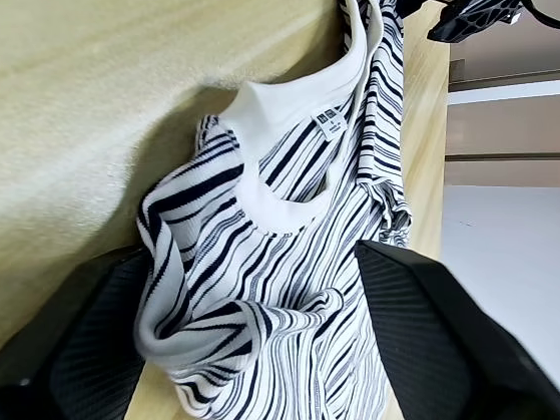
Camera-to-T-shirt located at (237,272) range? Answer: Approx. 103 millimeters
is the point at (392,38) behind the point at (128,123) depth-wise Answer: Yes
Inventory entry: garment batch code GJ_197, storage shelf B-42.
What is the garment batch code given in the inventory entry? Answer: The garment batch code is GJ_197.
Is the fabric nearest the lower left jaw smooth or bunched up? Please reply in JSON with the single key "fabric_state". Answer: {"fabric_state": "bunched up"}
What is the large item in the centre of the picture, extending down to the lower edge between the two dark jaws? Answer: A striped shirt
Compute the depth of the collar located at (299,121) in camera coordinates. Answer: Approx. 135 millimeters
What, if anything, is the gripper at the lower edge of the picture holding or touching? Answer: Striped fabric of a garment
